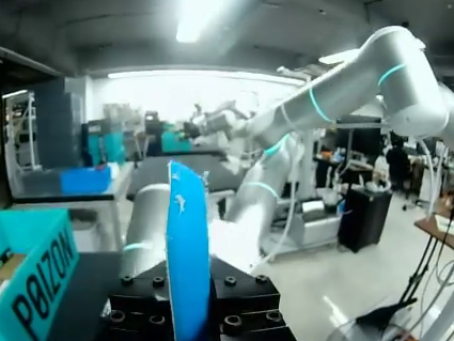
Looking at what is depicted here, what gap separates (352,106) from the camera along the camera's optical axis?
1.291 feet

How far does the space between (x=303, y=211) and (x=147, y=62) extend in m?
4.435

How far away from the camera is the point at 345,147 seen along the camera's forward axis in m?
1.963

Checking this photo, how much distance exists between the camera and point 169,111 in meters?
4.892

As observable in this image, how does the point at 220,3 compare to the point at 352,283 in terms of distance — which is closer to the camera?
the point at 352,283

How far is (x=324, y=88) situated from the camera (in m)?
0.413

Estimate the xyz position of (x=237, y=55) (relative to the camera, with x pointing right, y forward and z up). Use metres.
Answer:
(0.309, 4.564, 2.549)

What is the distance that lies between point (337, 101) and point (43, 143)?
6.106ft

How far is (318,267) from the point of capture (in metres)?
1.677

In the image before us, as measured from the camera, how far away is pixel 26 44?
84.23 inches

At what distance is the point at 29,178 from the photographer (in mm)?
1316

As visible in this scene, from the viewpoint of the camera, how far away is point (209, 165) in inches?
79.59

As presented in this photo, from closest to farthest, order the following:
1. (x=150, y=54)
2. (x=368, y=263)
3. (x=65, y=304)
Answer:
(x=65, y=304) → (x=368, y=263) → (x=150, y=54)

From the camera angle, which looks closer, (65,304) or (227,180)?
(65,304)

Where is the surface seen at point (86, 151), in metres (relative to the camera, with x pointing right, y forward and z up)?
(-1.156, 1.621, 0.171)

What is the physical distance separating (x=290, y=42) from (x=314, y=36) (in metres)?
0.595

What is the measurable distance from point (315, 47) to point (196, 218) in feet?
16.076

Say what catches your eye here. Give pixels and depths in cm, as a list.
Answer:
- insole (189, 269): 7.6 cm
